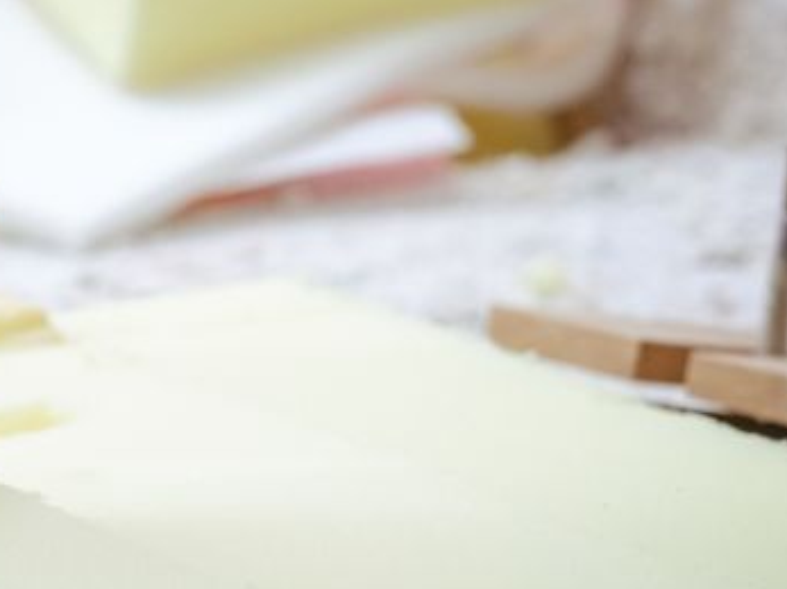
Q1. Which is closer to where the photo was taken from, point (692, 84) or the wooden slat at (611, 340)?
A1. The wooden slat at (611, 340)

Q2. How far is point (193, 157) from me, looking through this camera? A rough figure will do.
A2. 1.9 meters

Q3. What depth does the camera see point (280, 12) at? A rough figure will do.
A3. 1.9 meters

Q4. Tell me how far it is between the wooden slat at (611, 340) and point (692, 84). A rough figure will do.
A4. 0.8 meters

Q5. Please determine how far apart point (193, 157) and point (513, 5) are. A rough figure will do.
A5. 0.3 meters

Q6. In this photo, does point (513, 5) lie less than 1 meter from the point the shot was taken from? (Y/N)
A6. N

